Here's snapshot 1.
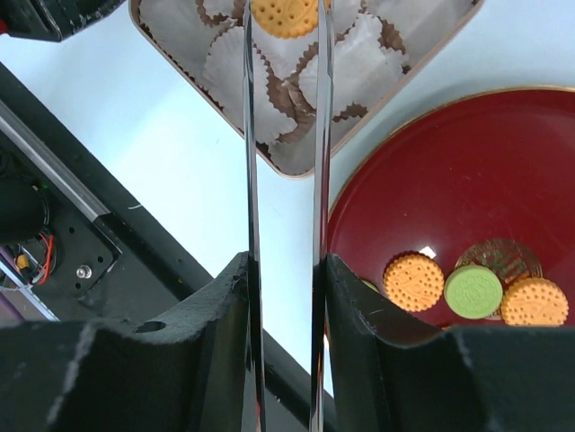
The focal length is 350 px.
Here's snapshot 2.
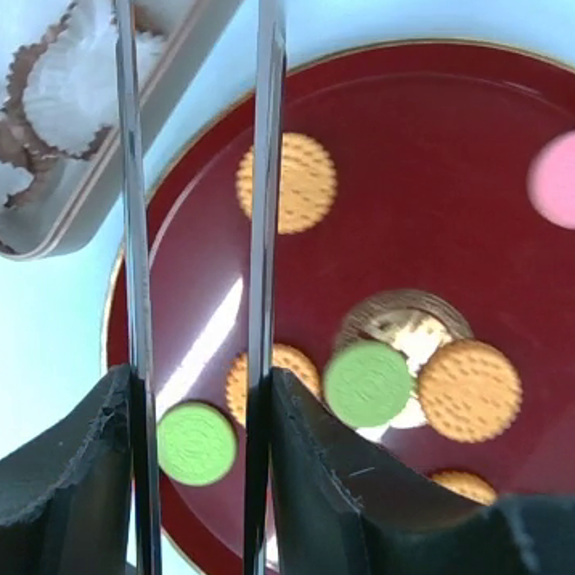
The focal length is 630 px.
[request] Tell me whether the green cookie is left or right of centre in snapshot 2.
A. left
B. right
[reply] A.
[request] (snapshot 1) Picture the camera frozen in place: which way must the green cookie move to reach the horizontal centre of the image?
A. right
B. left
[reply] B.
